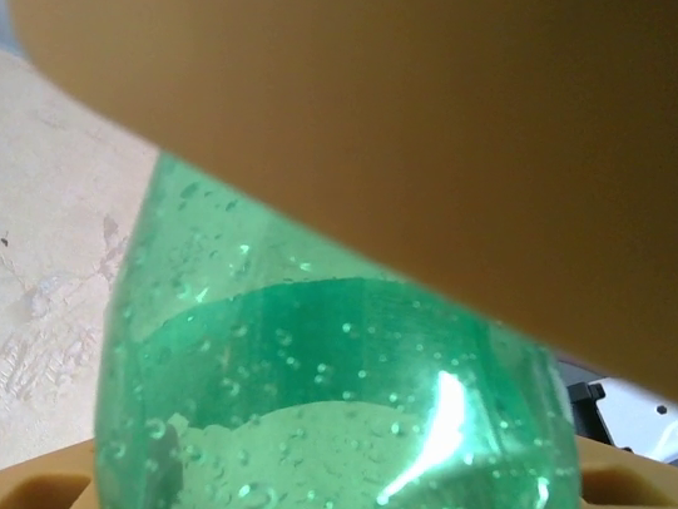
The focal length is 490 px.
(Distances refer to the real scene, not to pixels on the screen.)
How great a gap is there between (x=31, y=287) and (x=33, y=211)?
0.267 feet

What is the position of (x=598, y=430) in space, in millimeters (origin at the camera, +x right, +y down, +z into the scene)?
(188, 128, 359)

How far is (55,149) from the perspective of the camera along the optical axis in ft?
1.58

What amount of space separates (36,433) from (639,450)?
427 mm

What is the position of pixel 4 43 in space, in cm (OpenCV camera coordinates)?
(-38.3, -24.2, 54.0)

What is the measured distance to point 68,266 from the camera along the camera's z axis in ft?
1.38

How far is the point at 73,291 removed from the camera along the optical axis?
41.0 centimetres

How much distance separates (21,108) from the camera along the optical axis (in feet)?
1.62

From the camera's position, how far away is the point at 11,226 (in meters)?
0.42

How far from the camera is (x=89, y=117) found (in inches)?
20.59

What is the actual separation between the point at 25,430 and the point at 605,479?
1.276 ft

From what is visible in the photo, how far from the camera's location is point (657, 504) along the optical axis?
0.215 feet

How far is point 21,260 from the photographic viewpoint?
1.335ft

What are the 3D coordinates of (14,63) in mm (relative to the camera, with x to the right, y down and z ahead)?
(-360, -212, 523)

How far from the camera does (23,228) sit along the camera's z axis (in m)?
0.42
